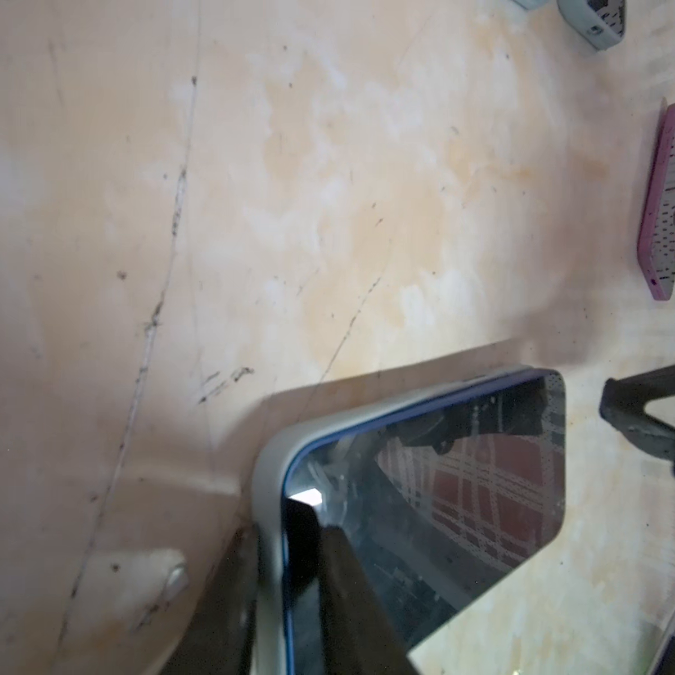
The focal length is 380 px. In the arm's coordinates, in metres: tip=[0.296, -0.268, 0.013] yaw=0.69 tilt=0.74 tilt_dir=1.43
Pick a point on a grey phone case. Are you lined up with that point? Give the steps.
Grey phone case: pixel (266, 525)
Spot straight below the gripper: (284, 553)
Offset right in the image: about -0.004 m
Offset up in the image: about 0.007 m
Image right, in the arm's axes = (cos(yaw), sin(yaw)) = (cos(0.69), sin(0.69)) = (0.771, 0.637)
Image up, in the arm's axes = (-sin(yaw), cos(yaw)) = (-0.637, 0.771)
Move = offset right * image right + offset up * image up = -0.004 * (0.771, 0.637) + 0.007 * (-0.637, 0.771) = (-0.008, 0.003) m
Target = tip + move = (0.296, -0.268) + (-0.008, 0.003) = (0.288, -0.265) m
Distance to move = sqrt((-0.008)^2 + 0.003^2) = 0.009 m
Lined up (within 0.02 m)? 0.009 < 0.02, so yes
